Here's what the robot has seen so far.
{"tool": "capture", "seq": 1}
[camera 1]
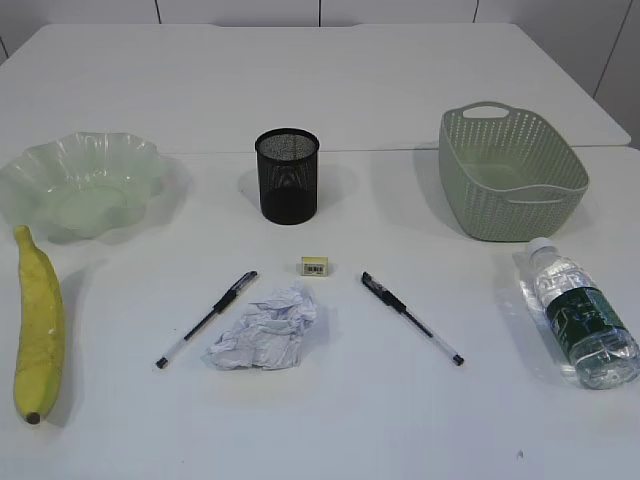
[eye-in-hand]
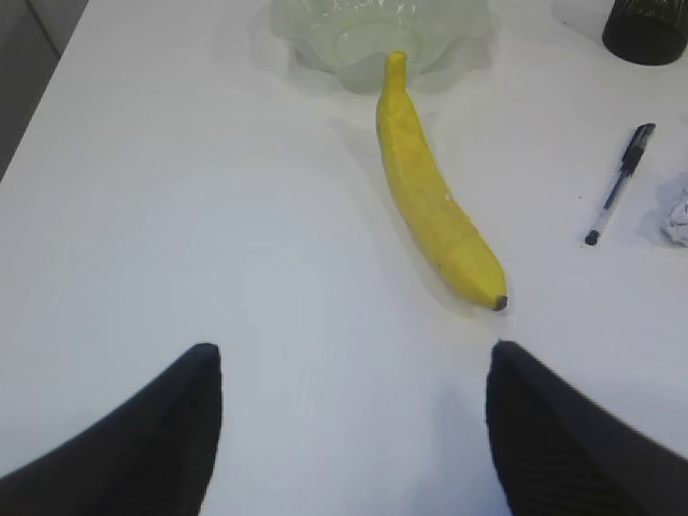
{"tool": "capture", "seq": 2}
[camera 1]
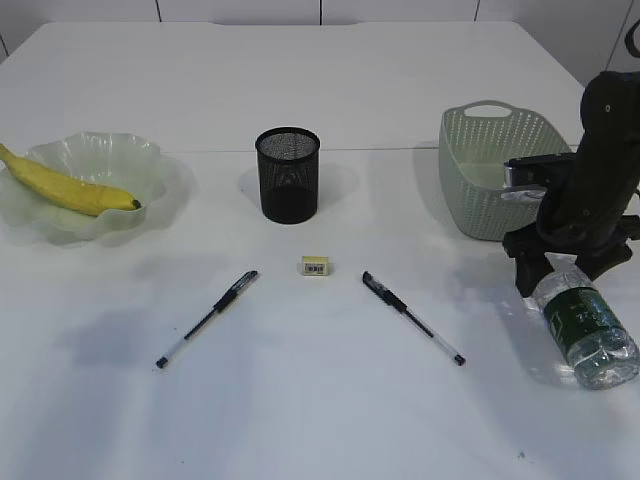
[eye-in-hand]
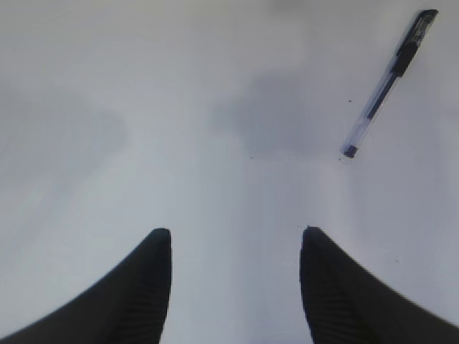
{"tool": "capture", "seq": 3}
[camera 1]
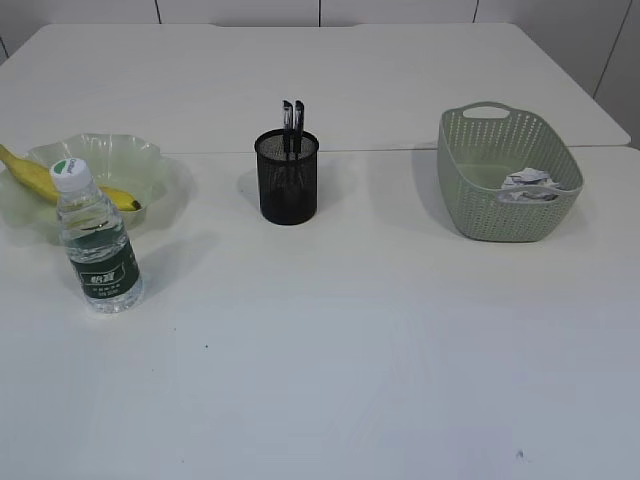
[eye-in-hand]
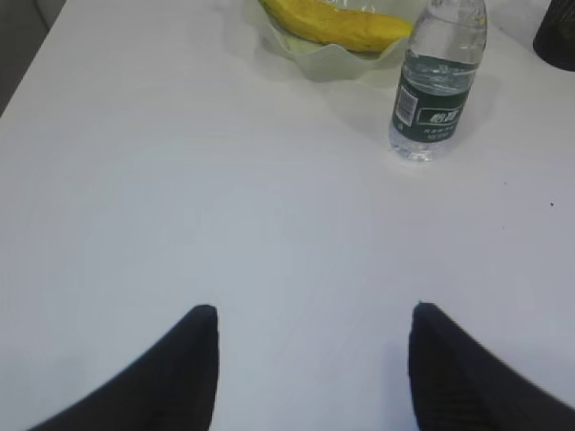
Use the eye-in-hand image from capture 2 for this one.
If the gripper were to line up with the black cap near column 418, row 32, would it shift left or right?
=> right
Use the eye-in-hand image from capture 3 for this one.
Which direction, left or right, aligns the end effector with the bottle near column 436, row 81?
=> right
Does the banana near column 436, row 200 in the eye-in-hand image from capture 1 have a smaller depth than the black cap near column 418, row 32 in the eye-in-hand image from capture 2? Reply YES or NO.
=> NO
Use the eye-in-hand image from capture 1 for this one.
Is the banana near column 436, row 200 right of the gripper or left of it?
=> right
